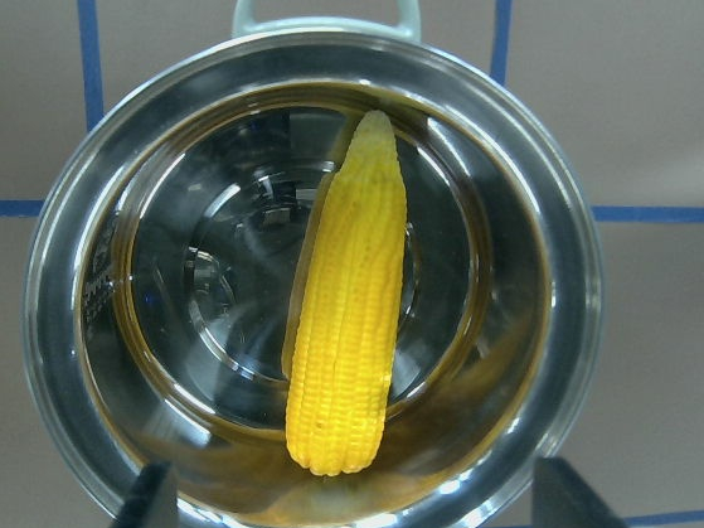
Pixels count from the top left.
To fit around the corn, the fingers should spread 47 millimeters.
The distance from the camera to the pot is 307 millimeters.
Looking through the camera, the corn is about 279 millimeters away.
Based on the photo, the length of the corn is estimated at 178 millimeters.
